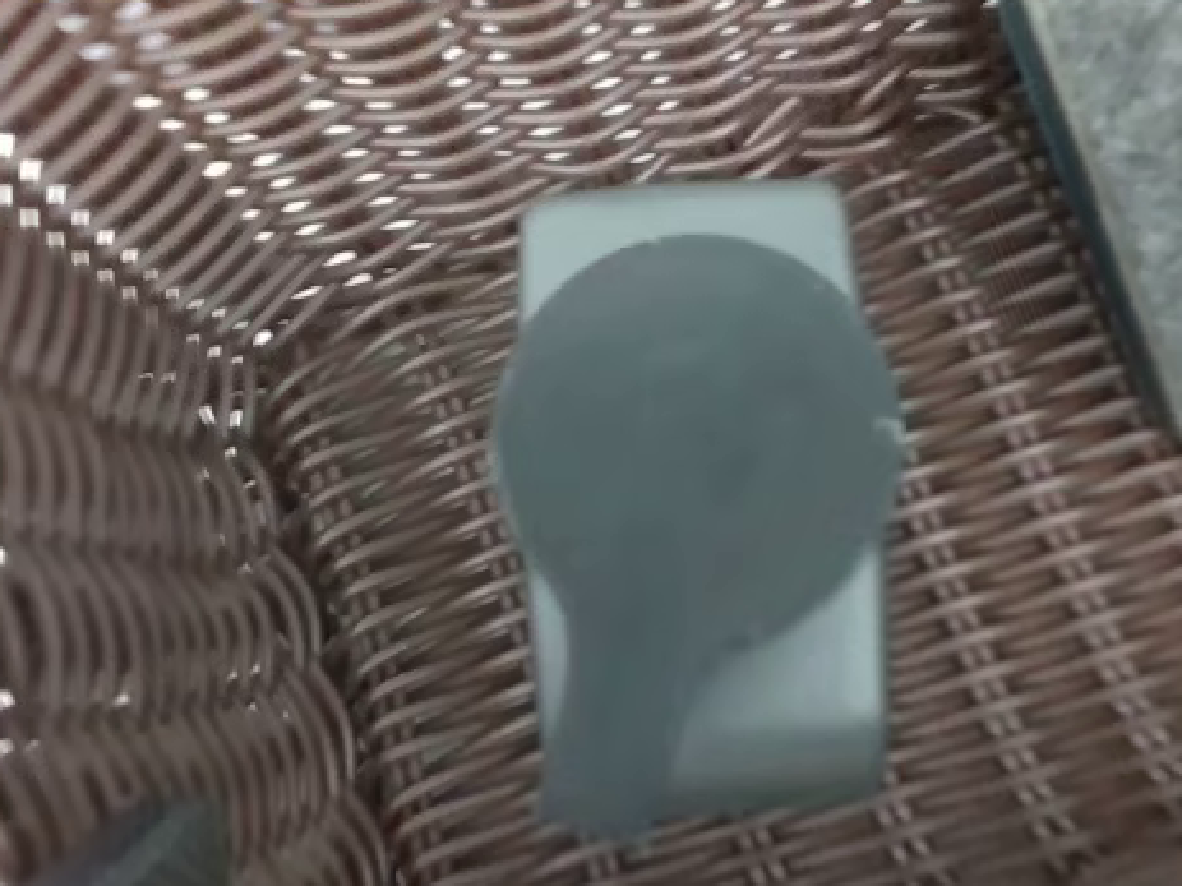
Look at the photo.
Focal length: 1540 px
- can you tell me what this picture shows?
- a flat grey thing with a round head and a short handle lies over a pale rectangular object on a brown woven wicker surface.
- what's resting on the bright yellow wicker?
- the wicker is brown, not yellow
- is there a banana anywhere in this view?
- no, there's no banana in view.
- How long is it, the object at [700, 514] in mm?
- around 64 millimeters
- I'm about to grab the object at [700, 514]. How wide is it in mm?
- around 32 millimeters
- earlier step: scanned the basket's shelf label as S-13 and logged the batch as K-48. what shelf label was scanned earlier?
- it was S-13
